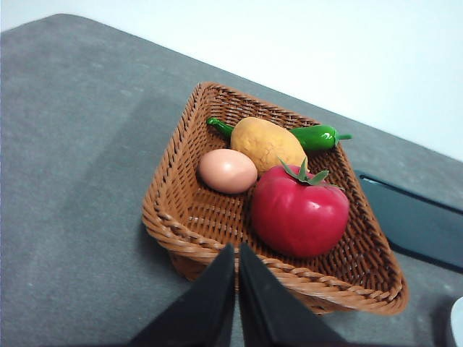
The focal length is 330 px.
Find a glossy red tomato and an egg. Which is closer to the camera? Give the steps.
Glossy red tomato: pixel (299, 218), depth: about 25.2 cm
Egg: pixel (227, 170), depth: about 30.7 cm
Depths: 25.2 < 30.7
Answer: glossy red tomato
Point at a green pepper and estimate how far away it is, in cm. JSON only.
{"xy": [315, 137], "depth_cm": 39.9}
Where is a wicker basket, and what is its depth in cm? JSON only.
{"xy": [192, 220], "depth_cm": 28.5}
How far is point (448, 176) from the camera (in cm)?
70.3
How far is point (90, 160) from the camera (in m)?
0.314
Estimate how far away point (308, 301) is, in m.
0.246
